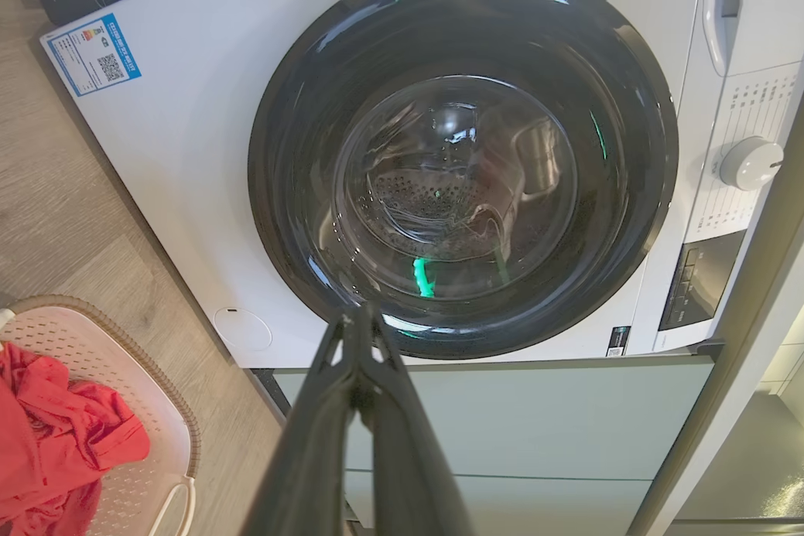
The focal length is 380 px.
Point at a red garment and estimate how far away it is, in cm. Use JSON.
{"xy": [1, 452], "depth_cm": 33.3}
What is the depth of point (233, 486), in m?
0.776
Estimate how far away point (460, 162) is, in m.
0.464
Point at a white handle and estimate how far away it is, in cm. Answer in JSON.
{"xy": [187, 479], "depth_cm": 44.8}
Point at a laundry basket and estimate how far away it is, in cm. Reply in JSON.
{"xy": [53, 325], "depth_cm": 36.9}
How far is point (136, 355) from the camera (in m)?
0.405
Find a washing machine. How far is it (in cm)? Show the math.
Position in the image: (487, 164)
Opposite edges: (124, 183), (768, 183)
Size in the image = 768 - 124 = 644 px
Physical size ≈ 81.1 cm
Depth = focal length · physical size / size in the image = 380 · 81.1 / 644 = 47.9 cm
